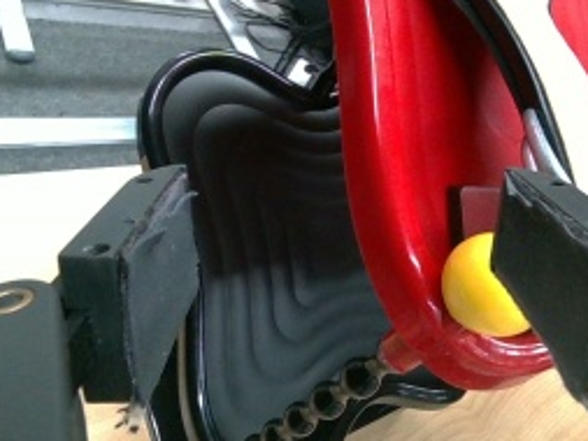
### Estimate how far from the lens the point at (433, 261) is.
about 16.6 centimetres

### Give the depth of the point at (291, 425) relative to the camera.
about 25.0 centimetres

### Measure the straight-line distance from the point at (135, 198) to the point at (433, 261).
about 10.8 centimetres

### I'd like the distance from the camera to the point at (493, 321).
about 14.5 centimetres

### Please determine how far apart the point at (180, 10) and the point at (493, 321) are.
about 194.3 centimetres

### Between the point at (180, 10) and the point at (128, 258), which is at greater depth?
the point at (180, 10)

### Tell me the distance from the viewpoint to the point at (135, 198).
about 8.9 centimetres

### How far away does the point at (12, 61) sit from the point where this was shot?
about 137.0 centimetres

